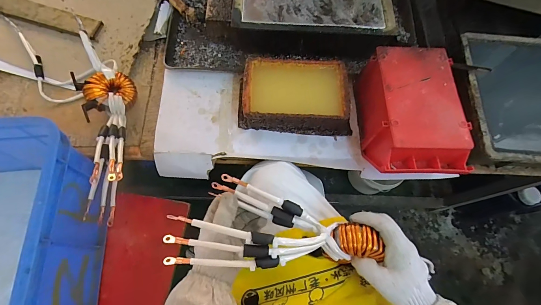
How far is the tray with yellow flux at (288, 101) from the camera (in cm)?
56.2
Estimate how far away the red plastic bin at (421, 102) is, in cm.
51.8
